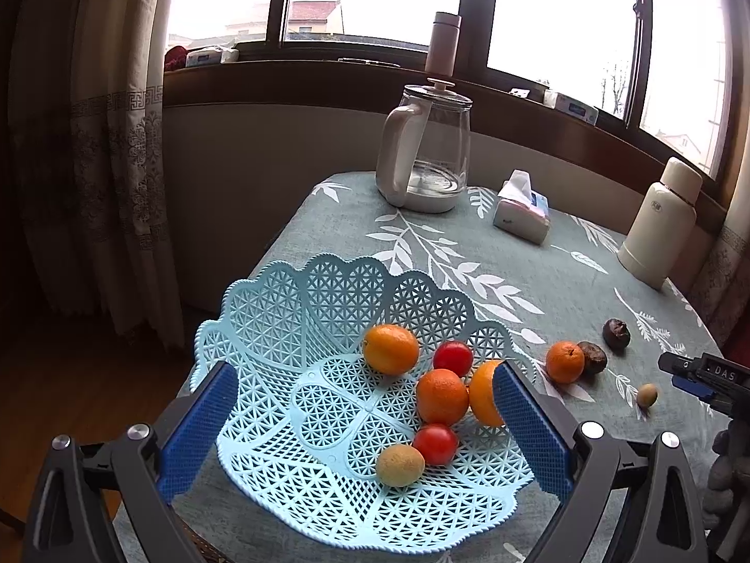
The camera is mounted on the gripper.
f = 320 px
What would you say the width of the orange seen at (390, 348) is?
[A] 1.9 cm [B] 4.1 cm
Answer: B
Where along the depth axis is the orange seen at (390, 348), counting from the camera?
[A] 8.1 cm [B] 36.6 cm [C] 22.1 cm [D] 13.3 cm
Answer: C
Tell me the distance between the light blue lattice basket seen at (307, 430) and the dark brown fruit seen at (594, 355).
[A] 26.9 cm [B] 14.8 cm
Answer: A
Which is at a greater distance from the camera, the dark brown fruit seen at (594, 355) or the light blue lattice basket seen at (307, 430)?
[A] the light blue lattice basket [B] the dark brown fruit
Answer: B
